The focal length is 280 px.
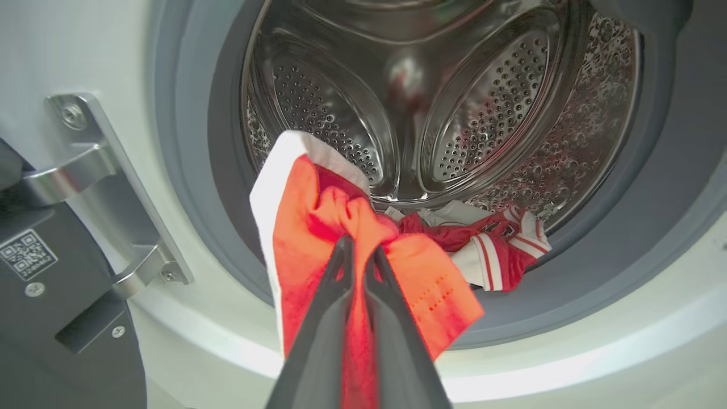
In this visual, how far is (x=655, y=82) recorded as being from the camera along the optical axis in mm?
153

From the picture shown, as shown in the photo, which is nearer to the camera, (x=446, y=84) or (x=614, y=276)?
(x=614, y=276)

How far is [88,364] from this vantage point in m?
0.142

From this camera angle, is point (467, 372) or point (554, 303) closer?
point (554, 303)

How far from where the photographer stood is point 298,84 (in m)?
0.427

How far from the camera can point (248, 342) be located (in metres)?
0.257

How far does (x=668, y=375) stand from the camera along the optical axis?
0.242 metres

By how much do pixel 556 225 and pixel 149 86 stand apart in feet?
0.990

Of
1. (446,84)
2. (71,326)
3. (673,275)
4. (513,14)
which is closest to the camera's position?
(71,326)

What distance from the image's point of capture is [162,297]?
213 millimetres

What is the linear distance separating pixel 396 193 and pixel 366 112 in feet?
0.571

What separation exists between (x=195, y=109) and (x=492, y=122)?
0.453 metres

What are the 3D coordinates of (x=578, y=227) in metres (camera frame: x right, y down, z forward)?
(0.174, 0.003, 0.219)

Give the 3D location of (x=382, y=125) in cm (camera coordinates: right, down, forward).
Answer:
(3.4, -16.7, 47.0)

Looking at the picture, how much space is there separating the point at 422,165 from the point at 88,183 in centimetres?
47.3

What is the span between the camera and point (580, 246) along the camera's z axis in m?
0.213

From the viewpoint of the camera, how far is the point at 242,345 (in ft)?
0.832

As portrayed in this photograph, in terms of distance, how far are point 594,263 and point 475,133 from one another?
0.327 metres

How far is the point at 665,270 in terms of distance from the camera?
7.37 inches

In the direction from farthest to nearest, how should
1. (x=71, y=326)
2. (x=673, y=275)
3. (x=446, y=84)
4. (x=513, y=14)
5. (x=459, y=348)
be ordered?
1. (x=446, y=84)
2. (x=513, y=14)
3. (x=459, y=348)
4. (x=673, y=275)
5. (x=71, y=326)

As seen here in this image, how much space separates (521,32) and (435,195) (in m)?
0.279

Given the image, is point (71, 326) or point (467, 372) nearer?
point (71, 326)

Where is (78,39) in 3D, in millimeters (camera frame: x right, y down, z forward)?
(-120, -79, 108)
